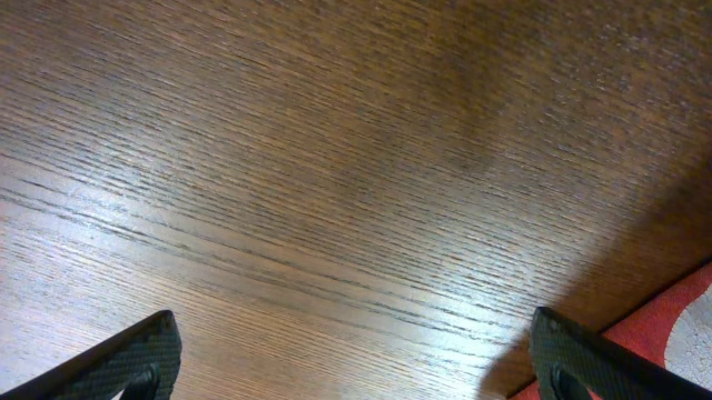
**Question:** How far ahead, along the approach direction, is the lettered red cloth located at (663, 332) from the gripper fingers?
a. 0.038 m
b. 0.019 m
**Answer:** b

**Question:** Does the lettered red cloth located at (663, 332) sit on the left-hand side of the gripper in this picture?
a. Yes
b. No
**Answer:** b

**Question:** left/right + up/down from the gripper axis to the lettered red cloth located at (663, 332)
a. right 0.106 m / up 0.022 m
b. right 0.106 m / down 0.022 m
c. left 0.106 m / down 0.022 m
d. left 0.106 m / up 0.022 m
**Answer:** b

